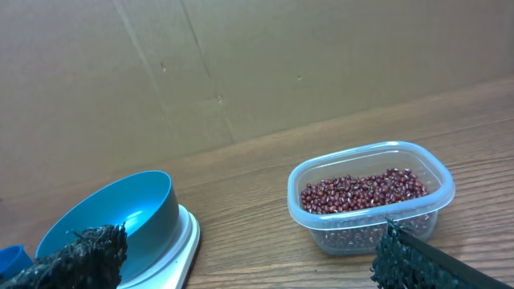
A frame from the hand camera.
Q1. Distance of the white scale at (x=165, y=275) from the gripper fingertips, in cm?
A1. 27.2 cm

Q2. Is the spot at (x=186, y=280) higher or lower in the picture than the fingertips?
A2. lower

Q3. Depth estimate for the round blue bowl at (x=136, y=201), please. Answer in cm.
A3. 40.5 cm

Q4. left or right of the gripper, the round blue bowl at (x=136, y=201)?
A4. left

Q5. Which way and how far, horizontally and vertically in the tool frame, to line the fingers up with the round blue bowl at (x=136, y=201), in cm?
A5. left 18.6 cm and down 18.0 cm

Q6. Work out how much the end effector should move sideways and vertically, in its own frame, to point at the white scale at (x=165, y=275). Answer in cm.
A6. left 10.9 cm and down 20.3 cm

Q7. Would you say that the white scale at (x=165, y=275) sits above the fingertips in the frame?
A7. no

